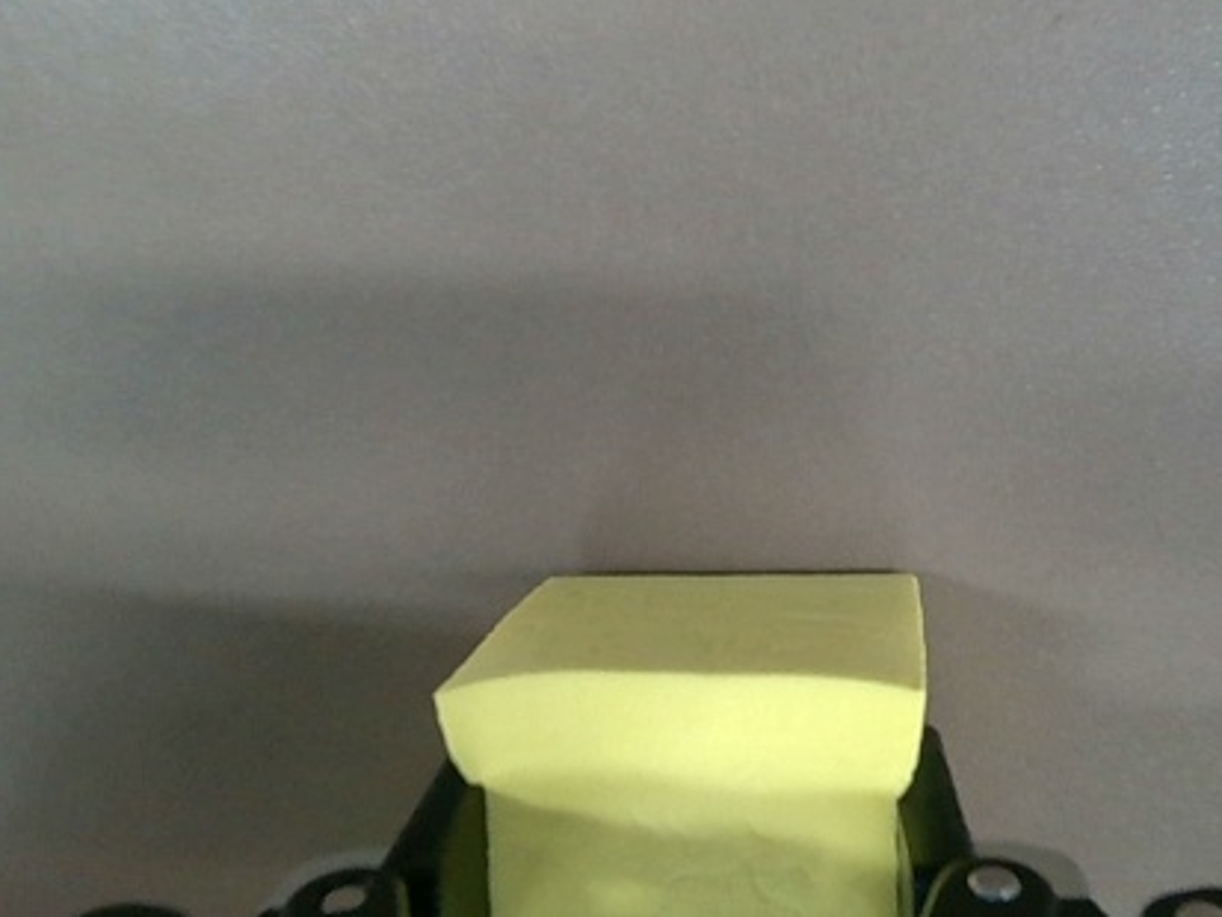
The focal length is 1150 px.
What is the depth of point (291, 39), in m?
0.19
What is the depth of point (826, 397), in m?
0.19
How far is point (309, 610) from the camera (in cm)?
20.1
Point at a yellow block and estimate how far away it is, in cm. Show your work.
Location: (690, 746)
Endpoints: (489, 823), (895, 823)
Size in the image = 895 - 489 = 406 px
Physical size: about 4.7 cm
Distance from the camera = focal length * physical size / size in the image = 1150 * 4.7 / 406 = 13.3 cm
